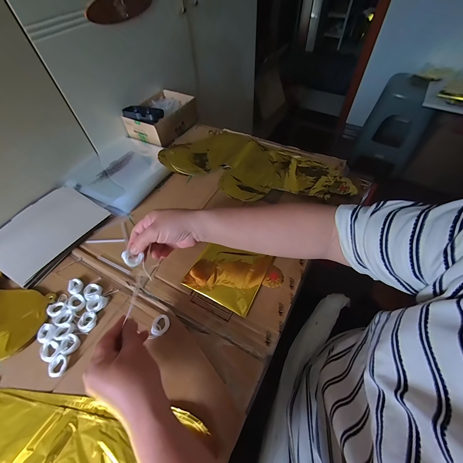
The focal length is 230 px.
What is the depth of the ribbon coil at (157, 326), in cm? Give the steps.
Opposite edges: (163, 314), (156, 338)
Physical span ≈ 3.9 cm
Span in pixels = √((163 - 156)² + (338 - 314)²) = 25 px
Depth = focal length × physical span / span in pixels = 230 × 3.9 / 25 = 35.9 cm
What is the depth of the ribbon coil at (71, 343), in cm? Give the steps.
Opposite edges: (60, 353), (78, 336)
Physical span ≈ 3.7 cm
Span in pixels = √((78 - 60)² + (353 - 336)²) = 25 px
Depth = focal length × physical span / span in pixels = 230 × 3.7 / 25 = 34.0 cm
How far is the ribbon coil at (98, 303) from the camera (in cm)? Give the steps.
Opposite edges: (86, 303), (107, 303)
Physical span ≈ 3.6 cm
Span in pixels = 107 - 86 = 21 px
Depth = focal length × physical span / span in pixels = 230 × 3.6 / 21 = 39.4 cm
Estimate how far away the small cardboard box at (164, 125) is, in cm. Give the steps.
Opposite edges: (131, 138), (194, 97)
Physical span ≈ 22.1 cm
Span in pixels = √((194 - 131)² + (138 - 97)²) = 75 px
Depth = focal length × physical span / span in pixels = 230 × 22.1 / 75 = 67.8 cm
